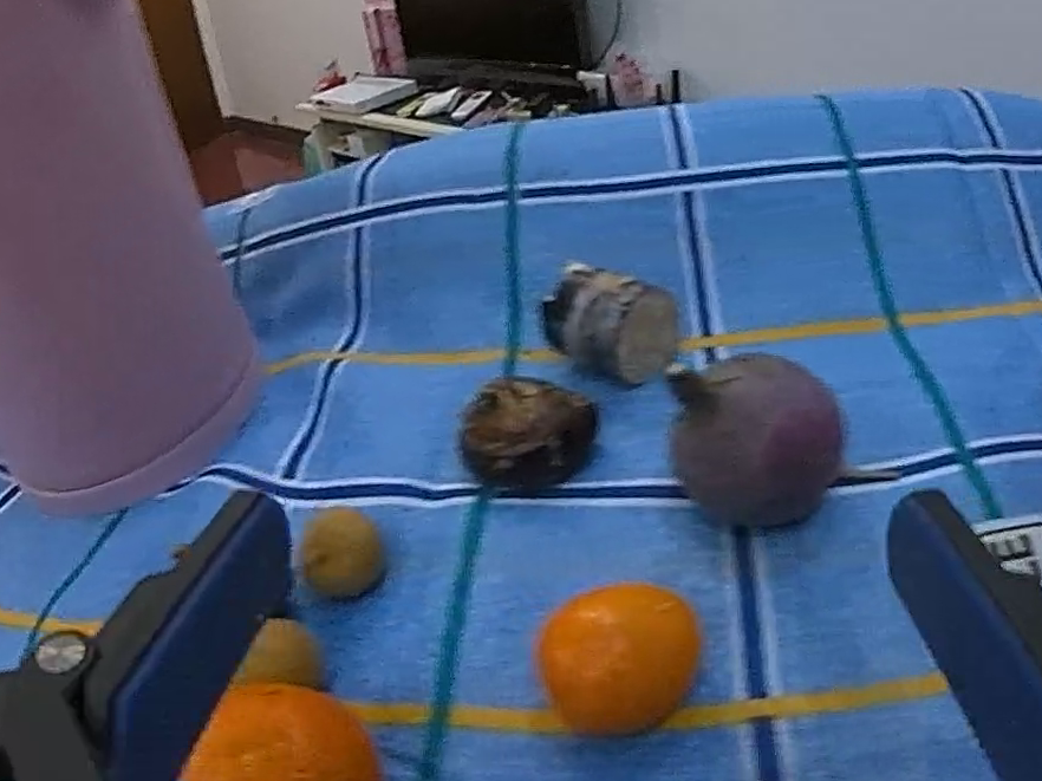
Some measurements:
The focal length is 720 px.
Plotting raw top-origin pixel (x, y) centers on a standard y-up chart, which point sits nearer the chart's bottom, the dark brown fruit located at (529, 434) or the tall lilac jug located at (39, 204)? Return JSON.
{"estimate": "the tall lilac jug"}
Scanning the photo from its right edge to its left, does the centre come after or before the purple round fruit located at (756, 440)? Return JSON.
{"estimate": "after"}
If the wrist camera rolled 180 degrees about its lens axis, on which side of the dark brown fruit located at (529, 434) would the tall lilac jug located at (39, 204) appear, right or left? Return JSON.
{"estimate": "right"}
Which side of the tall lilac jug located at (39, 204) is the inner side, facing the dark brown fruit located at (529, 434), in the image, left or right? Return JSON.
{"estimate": "right"}
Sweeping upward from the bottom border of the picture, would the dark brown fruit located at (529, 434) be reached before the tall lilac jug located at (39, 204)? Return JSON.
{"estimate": "yes"}
